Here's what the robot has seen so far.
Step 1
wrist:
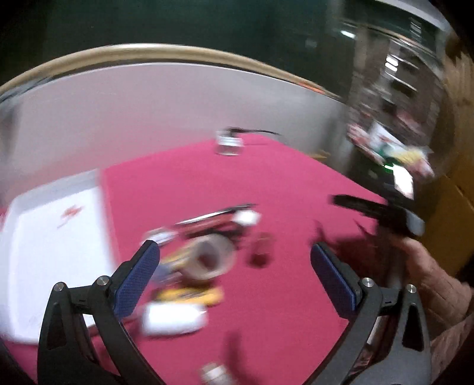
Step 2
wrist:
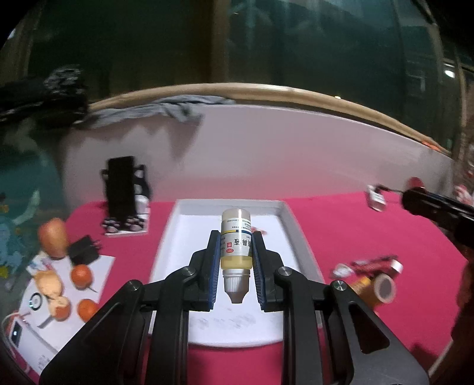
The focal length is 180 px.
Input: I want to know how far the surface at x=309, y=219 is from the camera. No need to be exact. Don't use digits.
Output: forty-two centimetres
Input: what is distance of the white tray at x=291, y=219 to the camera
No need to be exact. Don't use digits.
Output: thirty-seven centimetres
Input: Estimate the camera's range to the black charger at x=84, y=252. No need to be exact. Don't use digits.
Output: twenty-four centimetres
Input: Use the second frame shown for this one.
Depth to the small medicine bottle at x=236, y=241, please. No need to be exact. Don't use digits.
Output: eleven centimetres
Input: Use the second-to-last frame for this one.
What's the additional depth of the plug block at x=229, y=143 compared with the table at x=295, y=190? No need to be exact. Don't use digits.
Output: eight centimetres
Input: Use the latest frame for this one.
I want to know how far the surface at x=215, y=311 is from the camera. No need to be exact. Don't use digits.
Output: twenty-two centimetres
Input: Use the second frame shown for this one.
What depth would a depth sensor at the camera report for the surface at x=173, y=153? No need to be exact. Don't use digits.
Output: forty centimetres
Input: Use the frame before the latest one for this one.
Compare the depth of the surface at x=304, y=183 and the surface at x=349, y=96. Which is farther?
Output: the surface at x=349, y=96
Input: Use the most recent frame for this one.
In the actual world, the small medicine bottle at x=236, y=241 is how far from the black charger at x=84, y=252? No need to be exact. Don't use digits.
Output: thirty-two centimetres
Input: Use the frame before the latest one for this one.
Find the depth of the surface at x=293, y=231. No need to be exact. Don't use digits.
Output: twenty-nine centimetres
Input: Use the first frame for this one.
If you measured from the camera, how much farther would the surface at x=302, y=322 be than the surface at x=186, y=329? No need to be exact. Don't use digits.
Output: four centimetres
